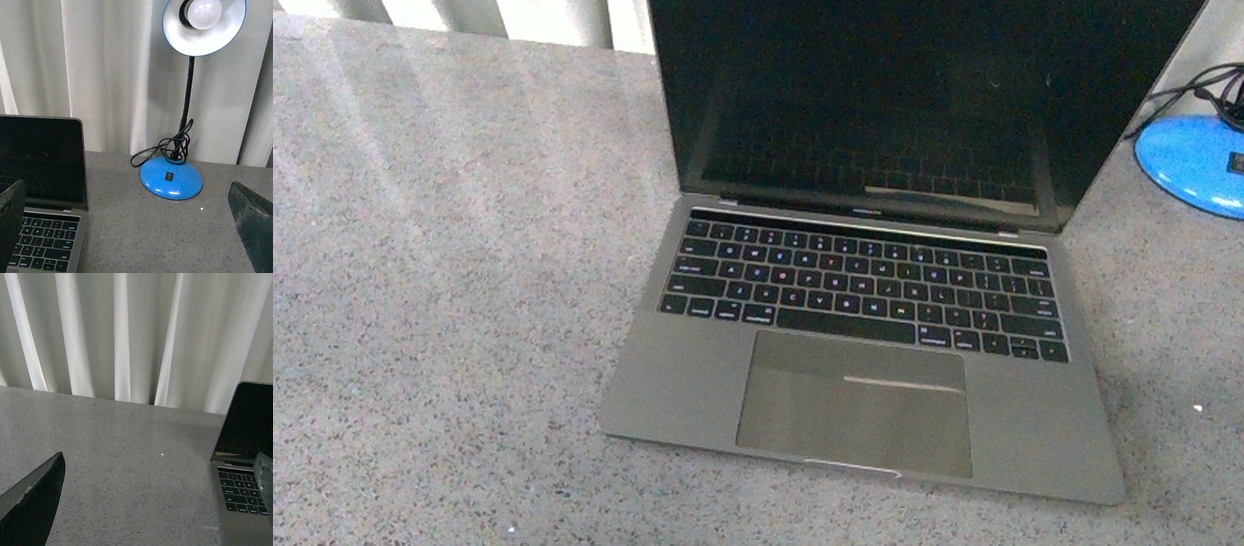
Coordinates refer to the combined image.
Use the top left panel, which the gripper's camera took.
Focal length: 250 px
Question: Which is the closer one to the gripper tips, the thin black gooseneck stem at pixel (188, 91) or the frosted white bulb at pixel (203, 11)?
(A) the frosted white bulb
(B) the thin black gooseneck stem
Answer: (A)

